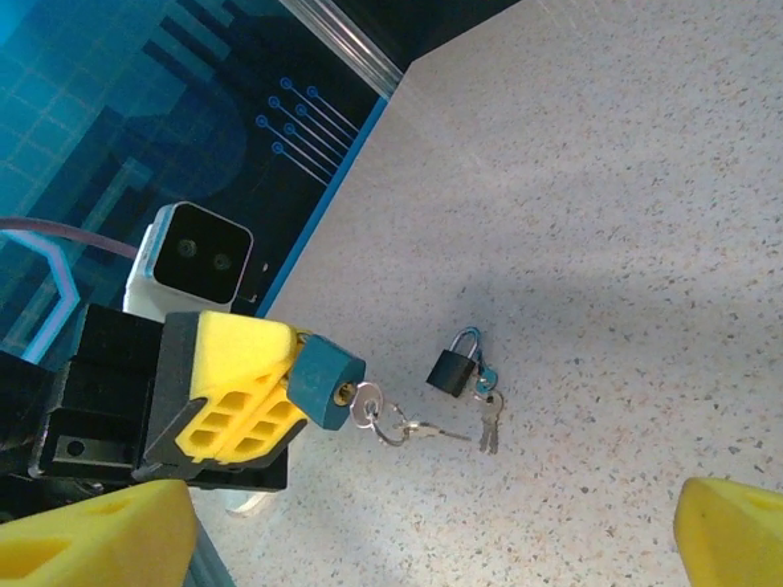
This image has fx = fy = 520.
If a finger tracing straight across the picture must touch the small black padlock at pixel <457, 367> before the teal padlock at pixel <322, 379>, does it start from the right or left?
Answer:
Right.
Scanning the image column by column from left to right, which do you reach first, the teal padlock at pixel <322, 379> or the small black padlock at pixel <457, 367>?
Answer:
The teal padlock.
